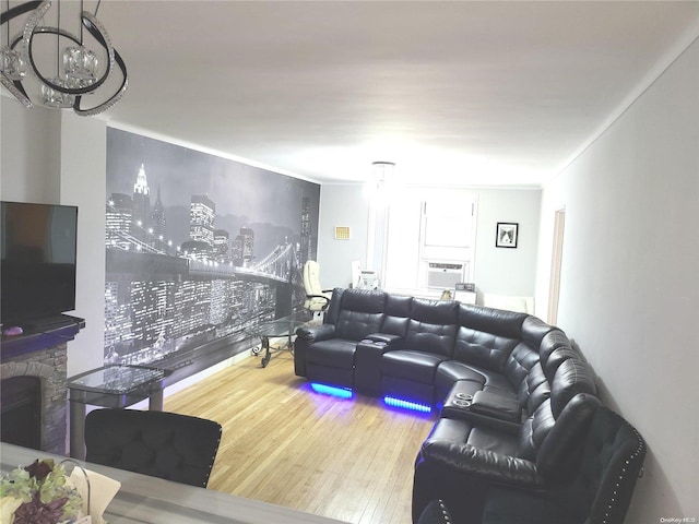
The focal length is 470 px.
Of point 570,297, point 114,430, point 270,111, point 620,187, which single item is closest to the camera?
point 114,430

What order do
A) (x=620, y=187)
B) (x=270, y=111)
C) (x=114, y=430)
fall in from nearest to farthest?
1. (x=114, y=430)
2. (x=620, y=187)
3. (x=270, y=111)

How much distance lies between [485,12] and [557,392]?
210 centimetres

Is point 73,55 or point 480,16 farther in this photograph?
point 480,16

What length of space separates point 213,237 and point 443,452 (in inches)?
146

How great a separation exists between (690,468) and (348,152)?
3.97 m

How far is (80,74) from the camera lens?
129cm

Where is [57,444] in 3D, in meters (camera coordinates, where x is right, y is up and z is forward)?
(-2.11, -1.32, 3.42)

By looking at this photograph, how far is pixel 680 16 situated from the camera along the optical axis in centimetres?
164

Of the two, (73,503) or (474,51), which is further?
(474,51)

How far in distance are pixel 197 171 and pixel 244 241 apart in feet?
3.96

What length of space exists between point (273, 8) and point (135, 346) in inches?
141

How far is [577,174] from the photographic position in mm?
4332

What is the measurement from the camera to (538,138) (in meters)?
3.81

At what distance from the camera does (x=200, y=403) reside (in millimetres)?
4684

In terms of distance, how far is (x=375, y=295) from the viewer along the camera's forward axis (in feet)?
18.8

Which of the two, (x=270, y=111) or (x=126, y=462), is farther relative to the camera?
(x=270, y=111)

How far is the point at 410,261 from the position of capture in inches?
325

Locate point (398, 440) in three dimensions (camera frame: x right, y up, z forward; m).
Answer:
(0.42, -1.53, 4.07)

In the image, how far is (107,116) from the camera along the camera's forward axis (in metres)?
3.69

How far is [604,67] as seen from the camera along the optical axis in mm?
2180

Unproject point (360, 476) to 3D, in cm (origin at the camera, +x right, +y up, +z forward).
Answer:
(8, -156, 345)

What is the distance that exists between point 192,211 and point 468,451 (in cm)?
369
